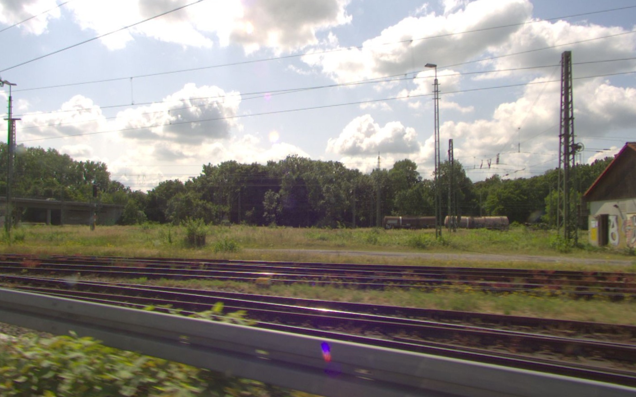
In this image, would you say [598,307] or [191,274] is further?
[191,274]

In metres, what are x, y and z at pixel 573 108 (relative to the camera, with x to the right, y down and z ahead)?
(16.17, -5.49, 29.25)

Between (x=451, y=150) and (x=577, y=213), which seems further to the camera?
(x=451, y=150)

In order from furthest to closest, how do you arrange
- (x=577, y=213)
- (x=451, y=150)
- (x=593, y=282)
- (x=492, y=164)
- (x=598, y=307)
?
(x=451, y=150) → (x=492, y=164) → (x=577, y=213) → (x=593, y=282) → (x=598, y=307)

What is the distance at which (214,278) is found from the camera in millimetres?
13334

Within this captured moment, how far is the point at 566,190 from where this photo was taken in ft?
94.6

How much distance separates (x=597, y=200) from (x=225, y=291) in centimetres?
3042

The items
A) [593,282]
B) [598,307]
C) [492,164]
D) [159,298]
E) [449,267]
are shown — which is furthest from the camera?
[492,164]

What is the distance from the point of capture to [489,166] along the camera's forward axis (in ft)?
145

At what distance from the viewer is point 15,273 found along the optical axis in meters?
12.8

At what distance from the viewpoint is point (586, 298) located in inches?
430

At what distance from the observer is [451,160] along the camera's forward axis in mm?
58988

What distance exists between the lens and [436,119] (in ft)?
106

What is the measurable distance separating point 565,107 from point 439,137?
7795mm

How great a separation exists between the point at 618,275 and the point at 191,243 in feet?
65.5

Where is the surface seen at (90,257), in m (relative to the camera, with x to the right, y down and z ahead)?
(-10.56, 2.64, 19.89)

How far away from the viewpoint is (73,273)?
14.2 meters

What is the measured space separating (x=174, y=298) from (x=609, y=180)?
30.6 meters

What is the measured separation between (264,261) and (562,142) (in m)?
21.8

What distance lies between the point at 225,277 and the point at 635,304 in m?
10.1

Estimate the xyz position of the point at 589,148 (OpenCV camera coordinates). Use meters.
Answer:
(17.06, -2.99, 29.05)

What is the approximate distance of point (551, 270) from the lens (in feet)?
55.3
